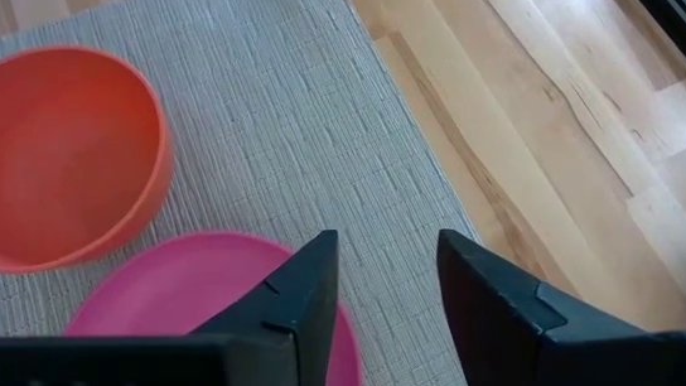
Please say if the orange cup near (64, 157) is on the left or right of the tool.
Left.
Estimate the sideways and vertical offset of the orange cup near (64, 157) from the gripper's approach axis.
Left 23.1 centimetres; down 3.1 centimetres.
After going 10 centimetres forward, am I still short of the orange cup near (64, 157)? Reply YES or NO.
YES.
